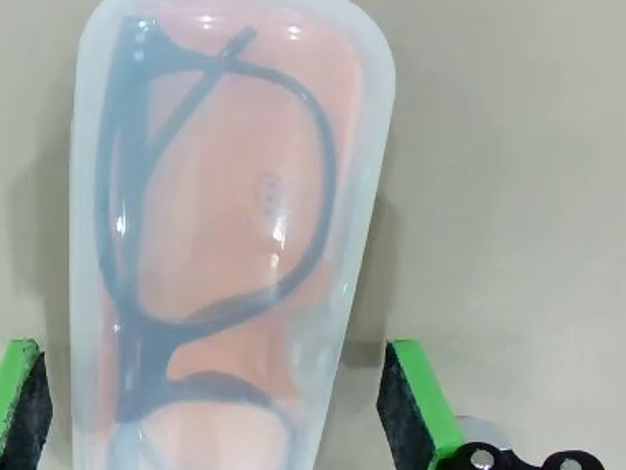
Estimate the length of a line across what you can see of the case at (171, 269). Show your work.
Physical size ≈ 6.7 cm
Edges: (69, 262), (355, 284)
Size in the image = sqrt((355 - 69)^2 + (284 - 262)^2) = 287 px
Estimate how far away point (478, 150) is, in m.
0.14
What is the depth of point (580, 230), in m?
0.15
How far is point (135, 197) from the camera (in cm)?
12.0
